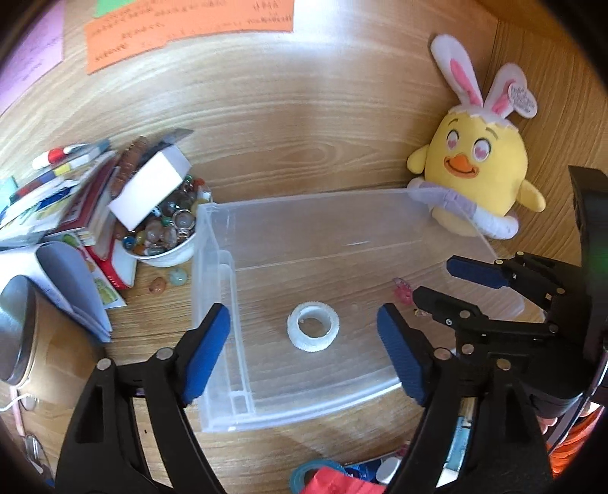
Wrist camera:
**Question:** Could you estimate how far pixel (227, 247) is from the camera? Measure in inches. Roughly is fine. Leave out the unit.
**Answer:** 8

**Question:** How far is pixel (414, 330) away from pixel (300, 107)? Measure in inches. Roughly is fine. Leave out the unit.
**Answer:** 9

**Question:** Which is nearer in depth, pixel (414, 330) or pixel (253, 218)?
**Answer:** pixel (414, 330)

